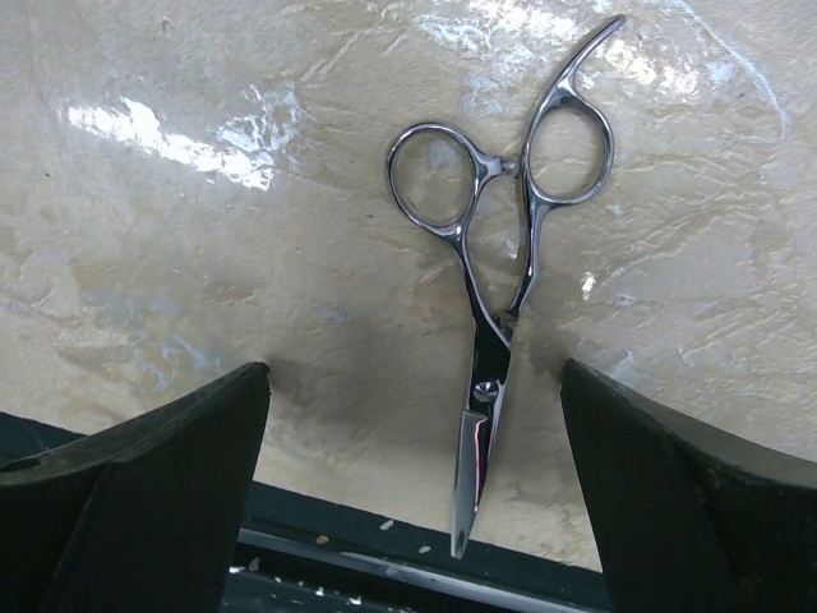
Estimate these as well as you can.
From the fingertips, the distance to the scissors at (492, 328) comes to 1.1 in.
